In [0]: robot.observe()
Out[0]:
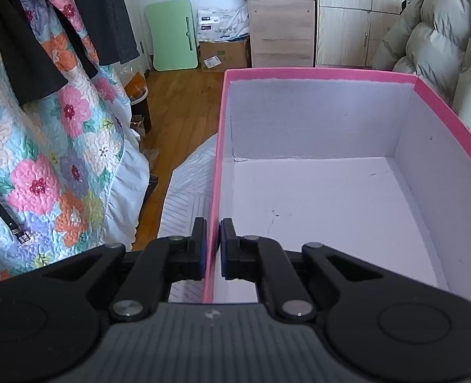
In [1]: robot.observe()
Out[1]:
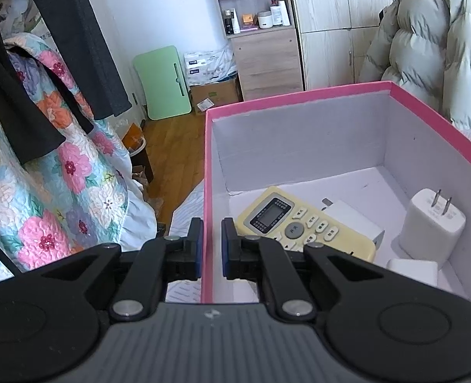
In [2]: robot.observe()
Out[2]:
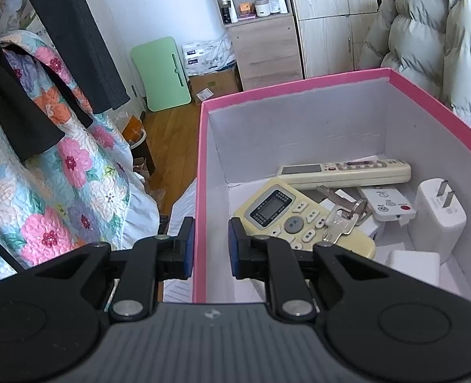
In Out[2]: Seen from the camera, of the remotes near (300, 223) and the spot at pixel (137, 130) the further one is the spot at pixel (137, 130).
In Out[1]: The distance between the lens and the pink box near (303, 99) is 26.7 cm.
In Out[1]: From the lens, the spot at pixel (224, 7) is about 172.5 cm away.
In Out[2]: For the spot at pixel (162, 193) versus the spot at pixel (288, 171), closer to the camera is the spot at pixel (288, 171).
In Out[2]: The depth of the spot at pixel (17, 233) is 52.0 cm.
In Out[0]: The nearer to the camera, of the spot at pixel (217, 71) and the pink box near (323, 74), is the pink box near (323, 74).
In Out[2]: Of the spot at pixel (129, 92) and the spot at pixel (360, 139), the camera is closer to the spot at pixel (360, 139).
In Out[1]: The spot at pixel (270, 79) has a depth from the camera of 189.0 cm.
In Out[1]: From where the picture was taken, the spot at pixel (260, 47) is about 174.8 cm away.
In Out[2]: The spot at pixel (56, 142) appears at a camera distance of 67.8 cm.
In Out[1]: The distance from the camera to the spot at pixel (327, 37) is 167.3 cm.
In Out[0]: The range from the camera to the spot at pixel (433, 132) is 22.3 cm.
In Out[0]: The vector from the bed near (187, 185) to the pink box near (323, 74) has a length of 17.5 cm.
